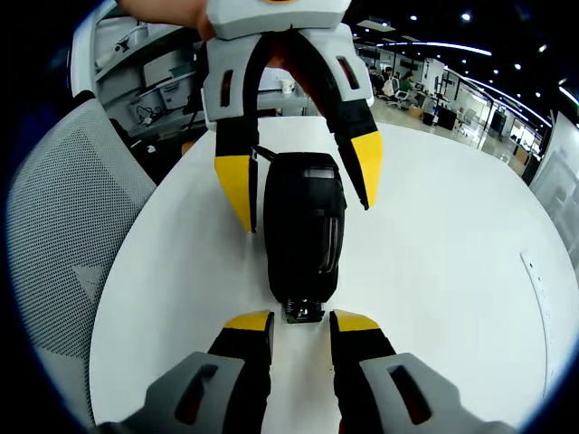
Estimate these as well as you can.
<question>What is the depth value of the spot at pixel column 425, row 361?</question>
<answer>9.2 centimetres</answer>
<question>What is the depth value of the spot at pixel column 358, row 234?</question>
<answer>17.7 centimetres</answer>
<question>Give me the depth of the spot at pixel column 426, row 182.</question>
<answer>24.7 centimetres</answer>
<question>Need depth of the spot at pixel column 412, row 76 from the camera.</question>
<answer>360.7 centimetres</answer>
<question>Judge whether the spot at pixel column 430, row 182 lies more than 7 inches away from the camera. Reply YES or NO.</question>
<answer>YES</answer>
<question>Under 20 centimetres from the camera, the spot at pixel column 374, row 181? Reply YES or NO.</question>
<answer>YES</answer>
